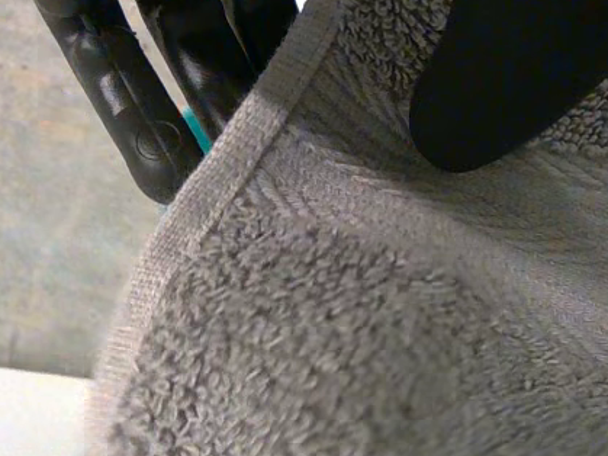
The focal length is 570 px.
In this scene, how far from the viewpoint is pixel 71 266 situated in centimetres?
60.7

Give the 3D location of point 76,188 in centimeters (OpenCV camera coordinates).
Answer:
(-23.3, -4.1, 58.6)

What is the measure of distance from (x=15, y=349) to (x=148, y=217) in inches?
7.63

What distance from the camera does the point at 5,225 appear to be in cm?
57.2

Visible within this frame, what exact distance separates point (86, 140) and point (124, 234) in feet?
0.354

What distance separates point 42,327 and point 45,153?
0.187 m

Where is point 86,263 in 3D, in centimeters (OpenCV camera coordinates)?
(-23.0, 3.7, 61.2)

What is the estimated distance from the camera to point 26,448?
0.495m

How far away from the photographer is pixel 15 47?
1.737 ft

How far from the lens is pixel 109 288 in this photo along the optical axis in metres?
0.628

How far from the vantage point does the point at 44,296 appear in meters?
0.605

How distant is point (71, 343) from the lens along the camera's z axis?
2.067 feet

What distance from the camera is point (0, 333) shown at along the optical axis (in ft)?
1.968

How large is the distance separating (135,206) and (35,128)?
0.411ft

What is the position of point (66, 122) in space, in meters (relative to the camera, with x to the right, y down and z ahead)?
(-0.236, -0.105, 0.565)

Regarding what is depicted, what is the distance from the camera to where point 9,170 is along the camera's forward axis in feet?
1.832
